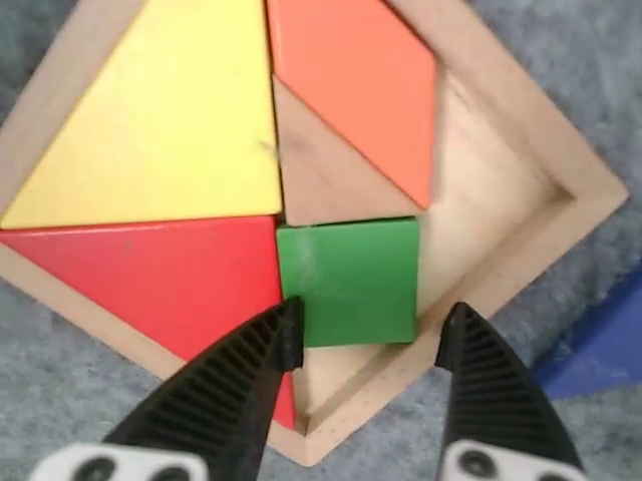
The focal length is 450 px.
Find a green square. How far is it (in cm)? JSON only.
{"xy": [350, 276], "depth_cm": 12.4}
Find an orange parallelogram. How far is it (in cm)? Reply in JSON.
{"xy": [357, 86], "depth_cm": 10.8}
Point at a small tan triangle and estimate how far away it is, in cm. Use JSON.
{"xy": [321, 175], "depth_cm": 11.4}
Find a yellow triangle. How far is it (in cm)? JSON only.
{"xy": [172, 130], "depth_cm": 10.9}
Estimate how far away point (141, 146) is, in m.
0.11
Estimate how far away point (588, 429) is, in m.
0.16
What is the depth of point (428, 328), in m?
0.13
